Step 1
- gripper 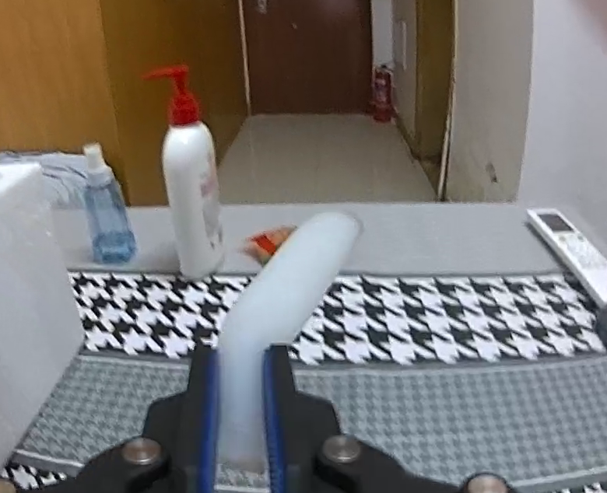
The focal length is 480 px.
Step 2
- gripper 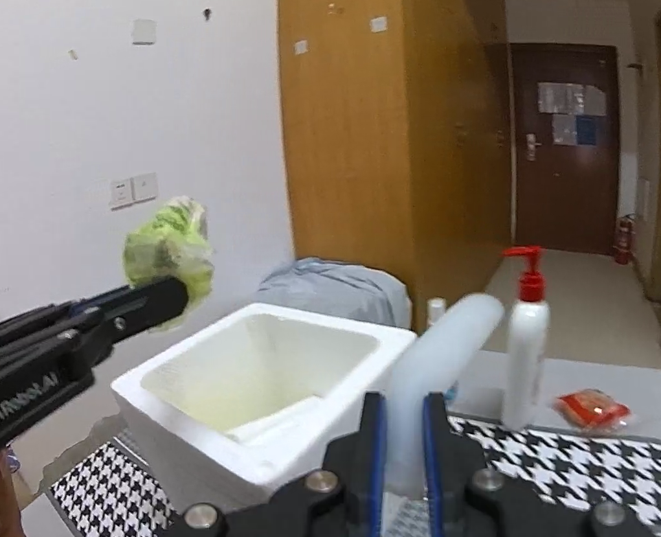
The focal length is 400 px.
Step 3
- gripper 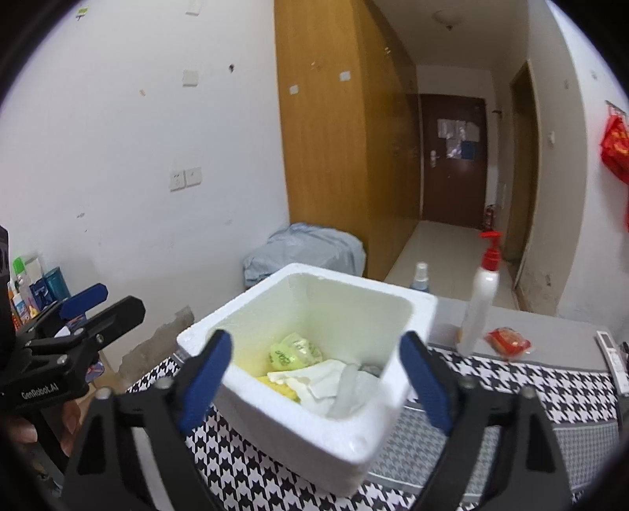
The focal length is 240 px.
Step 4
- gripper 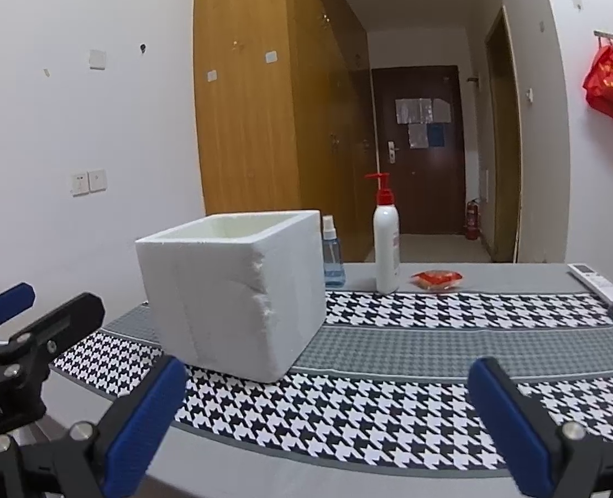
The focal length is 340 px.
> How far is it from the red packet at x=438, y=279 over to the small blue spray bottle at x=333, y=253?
19.3 centimeters.
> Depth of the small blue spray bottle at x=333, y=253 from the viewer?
61.5 centimeters.
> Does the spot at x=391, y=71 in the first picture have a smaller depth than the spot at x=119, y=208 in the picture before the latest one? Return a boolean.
False
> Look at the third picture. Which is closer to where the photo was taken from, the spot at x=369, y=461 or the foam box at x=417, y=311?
The spot at x=369, y=461.
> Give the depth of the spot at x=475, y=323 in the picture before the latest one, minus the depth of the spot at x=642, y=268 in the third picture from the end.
-209.3 centimeters.
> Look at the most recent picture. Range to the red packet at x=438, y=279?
54.2 centimeters.
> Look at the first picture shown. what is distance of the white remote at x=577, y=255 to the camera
44.6 centimeters.
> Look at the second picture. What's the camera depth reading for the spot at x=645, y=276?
228.5 centimeters.
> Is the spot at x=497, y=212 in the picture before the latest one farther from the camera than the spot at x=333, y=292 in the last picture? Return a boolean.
True
